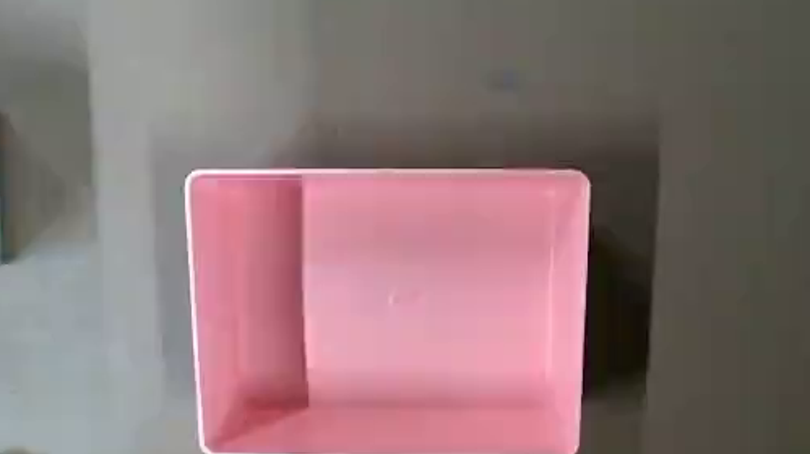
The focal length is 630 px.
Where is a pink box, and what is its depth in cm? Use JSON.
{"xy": [383, 313], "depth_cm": 60.7}
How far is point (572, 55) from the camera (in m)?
0.573
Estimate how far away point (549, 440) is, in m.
0.549
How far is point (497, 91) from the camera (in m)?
0.579
